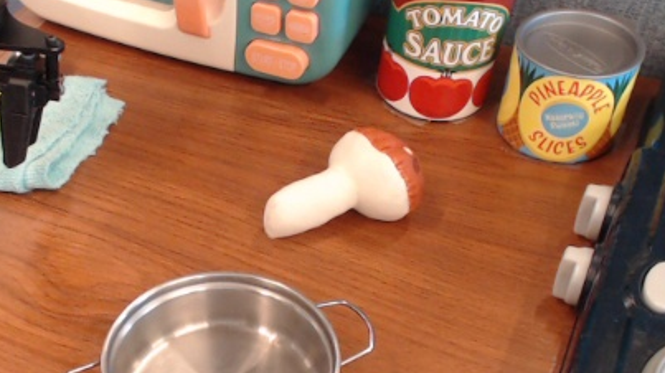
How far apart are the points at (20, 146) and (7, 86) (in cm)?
3.3
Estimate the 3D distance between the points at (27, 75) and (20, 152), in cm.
4.1
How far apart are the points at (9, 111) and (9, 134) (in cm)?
1.3
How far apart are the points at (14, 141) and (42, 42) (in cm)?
5.2
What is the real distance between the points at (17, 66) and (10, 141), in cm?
3.8
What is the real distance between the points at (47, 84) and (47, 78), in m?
0.003
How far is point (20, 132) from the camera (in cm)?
49.1
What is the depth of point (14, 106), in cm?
48.2
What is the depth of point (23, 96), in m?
0.478
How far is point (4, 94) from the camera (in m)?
0.479
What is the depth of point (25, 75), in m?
0.477
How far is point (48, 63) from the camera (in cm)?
47.8
